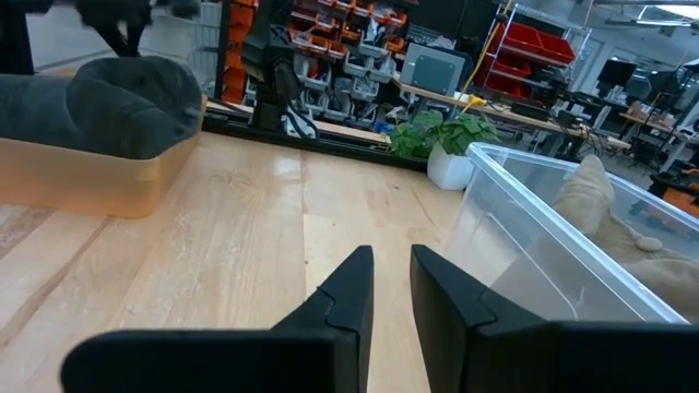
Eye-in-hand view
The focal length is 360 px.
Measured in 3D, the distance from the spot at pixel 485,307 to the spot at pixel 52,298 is 30 cm.
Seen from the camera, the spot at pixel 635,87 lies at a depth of 408 cm.
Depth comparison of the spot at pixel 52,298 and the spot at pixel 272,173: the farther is the spot at pixel 272,173.
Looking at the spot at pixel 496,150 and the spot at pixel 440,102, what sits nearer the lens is the spot at pixel 496,150.
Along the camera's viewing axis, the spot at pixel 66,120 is 33 cm out.
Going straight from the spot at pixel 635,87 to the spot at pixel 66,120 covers 533 cm.
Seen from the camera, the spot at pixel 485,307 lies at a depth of 7 cm.
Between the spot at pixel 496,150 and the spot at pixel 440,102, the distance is 192 cm.
